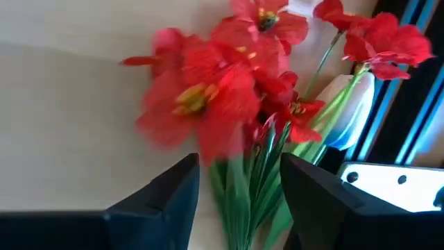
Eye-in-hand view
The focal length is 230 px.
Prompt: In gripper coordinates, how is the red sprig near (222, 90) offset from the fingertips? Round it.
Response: 1cm to the left, 4cm up and 0cm back.

